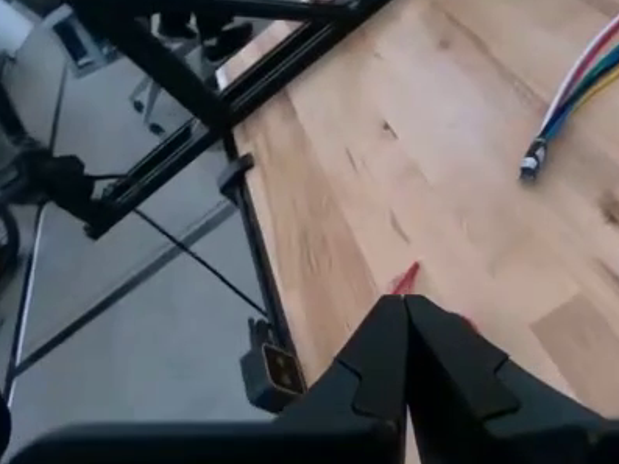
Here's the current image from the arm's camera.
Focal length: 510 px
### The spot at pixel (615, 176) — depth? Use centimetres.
approx. 36.1 centimetres

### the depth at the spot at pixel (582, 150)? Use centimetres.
approx. 38.8 centimetres

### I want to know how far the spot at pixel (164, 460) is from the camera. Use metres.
approx. 0.035 metres

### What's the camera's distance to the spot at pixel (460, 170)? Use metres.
approx. 0.453 metres

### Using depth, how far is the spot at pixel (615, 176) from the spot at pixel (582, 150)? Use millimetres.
approx. 38 millimetres

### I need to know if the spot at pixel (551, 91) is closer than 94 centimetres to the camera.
yes

